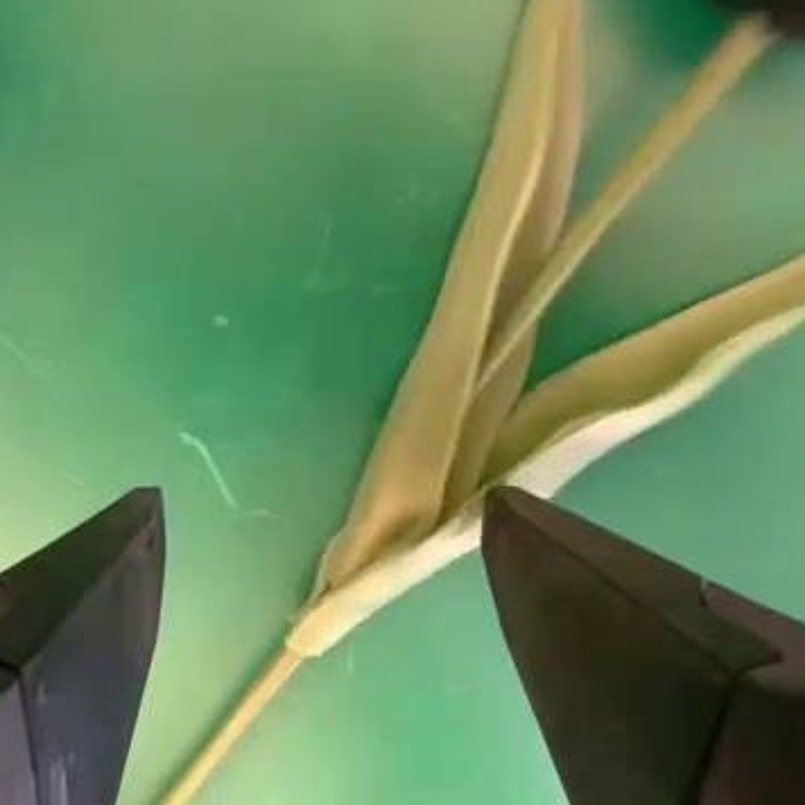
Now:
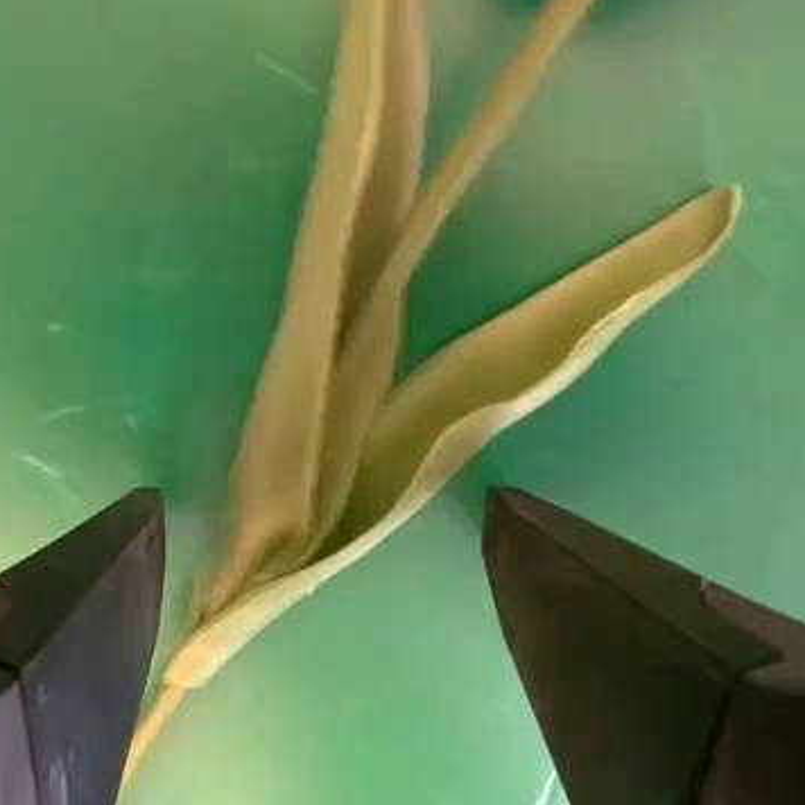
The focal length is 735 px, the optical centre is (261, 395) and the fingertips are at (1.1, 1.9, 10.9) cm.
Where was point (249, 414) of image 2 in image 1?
[390, 410]
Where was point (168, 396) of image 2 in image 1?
[315, 391]
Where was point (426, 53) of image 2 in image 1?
[586, 105]
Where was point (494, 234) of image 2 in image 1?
[634, 265]
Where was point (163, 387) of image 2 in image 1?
[311, 383]
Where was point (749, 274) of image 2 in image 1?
out of view
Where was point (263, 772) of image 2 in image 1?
[364, 745]
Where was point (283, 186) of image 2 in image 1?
[440, 216]
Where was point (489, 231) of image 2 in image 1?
[630, 263]
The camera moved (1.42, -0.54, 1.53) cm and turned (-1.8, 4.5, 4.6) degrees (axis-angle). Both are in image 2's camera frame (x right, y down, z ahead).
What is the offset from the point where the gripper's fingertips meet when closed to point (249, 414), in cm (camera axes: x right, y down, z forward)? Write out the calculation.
Match in image 1: (390, 410)
Lens distortion: small
Without the rotation = (390, 410) rotated by (1.8, -4.5, -4.6) degrees = (331, 379)
Shift in x = 331 − 249 = 82 px
Pixels from centre = 331 − 261 = 70 px
Depth = (focal length × move right − pixels from centre × move ahead) / shift = (735 × 1.42 − 70 × 1.53) / 82 = (1043.7 − 107.1) / 82 = 936.6 / 82 = 11.4 cm
Right of the camera = (x − centre x) × depth / focal length = (249 − 261) × 11.4 / 735 = -0.2 cm
Down from the camera = (y − centre y) × depth / focal length = (414 − 395) × 11.4 / 735 = 0.3 cm
From the fingertips = (right, down, depth) − fingertips = (-0.2, 0.3, 11.4) − (1.1, 1.9, 10.9) = (-1.3, -1.6, 0.5) cm
Between the fingers? maybe
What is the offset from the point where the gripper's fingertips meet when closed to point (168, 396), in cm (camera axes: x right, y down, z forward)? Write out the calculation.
Match in image 1: (315, 391)
Lens distortion: small
Without the rotation = (315, 391) rotated by (1.8, -4.5, -4.6) degrees = (256, 366)
Shift in x = 256 − 168 = 88 px
Pixels from centre = 256 − 261 = -5 px
Depth = (focal length × move right − pixels from centre × move ahead) / shift = (735 × 1.42 − (-5) × 1.53) / 88 = (1043.7 − (-7.65)) / 88 = 1051.35 / 88 = 11.9 cm
Right of the camera = (x − centre x) × depth / focal length = (168 − 261) × 11.9 / 735 = -1.5 cm
Down from the camera = (y − centre y) × depth / focal length = (396 − 395) × 11.9 / 735 = 0.0 cm
From the fingertips = (right, down, depth) − fingertips = (-1.5, 0.0, 11.9) − (1.1, 1.9, 10.9) = (-2.6, -1.9, 1.0) cm
Between the fingers? no
